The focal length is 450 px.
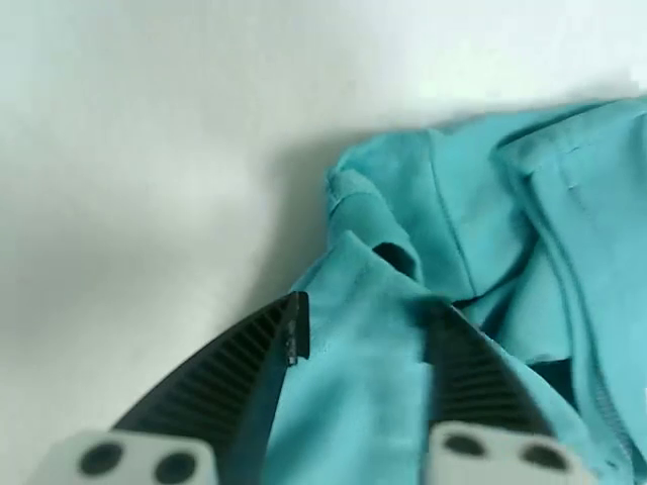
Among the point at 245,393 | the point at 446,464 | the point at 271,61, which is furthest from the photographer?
the point at 271,61

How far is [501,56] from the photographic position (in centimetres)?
15.7

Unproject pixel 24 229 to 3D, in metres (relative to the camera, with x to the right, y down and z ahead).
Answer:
(-0.107, -0.005, 0.159)

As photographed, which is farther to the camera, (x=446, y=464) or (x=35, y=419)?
(x=35, y=419)

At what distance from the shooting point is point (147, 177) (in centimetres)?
15.8

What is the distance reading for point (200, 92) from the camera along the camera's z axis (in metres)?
0.152

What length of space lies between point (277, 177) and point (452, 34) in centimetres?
7.6

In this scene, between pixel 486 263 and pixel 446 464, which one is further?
pixel 486 263

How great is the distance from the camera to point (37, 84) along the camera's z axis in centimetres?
14.8

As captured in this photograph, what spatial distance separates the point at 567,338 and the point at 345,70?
114 mm

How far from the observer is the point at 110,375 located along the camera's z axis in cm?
17.4

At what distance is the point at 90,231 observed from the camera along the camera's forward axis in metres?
0.161

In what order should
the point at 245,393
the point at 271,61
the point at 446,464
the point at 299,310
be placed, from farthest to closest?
the point at 271,61 > the point at 299,310 > the point at 245,393 > the point at 446,464

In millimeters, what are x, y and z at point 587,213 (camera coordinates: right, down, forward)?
(84, -10, 151)

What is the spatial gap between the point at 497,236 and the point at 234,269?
93 mm

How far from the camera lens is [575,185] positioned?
0.492 ft

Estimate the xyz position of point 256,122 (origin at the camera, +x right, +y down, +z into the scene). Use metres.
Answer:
(-0.026, -0.041, 0.156)

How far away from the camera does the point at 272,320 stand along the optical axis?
119mm

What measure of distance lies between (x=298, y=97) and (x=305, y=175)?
0.026 metres

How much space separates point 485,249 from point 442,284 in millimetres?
18

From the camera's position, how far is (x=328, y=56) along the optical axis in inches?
5.99

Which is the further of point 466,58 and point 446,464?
point 466,58

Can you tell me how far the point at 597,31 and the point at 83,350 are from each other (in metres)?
0.217
